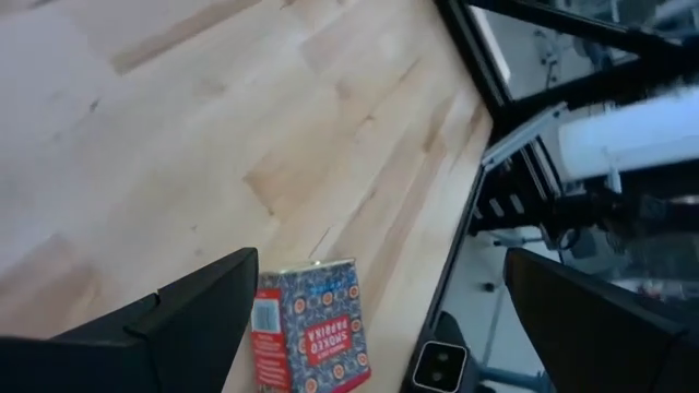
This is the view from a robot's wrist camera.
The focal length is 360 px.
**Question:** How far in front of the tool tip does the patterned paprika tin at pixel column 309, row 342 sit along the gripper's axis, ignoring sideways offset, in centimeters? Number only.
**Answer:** 6.8

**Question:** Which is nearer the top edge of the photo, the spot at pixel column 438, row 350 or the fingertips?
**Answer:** the fingertips

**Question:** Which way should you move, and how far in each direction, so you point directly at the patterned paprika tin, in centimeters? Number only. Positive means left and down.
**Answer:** [3.5, 9.2]

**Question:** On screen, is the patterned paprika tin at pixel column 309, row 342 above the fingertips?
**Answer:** no

